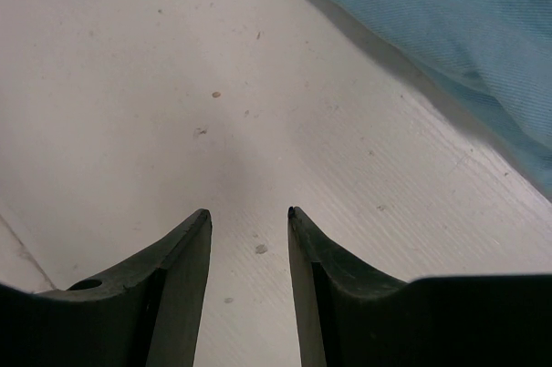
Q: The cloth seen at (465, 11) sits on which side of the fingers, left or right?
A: For the cloth seen at (465, 11), it's right.
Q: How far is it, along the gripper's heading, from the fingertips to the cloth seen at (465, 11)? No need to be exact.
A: The cloth seen at (465, 11) is 0.11 metres ahead.
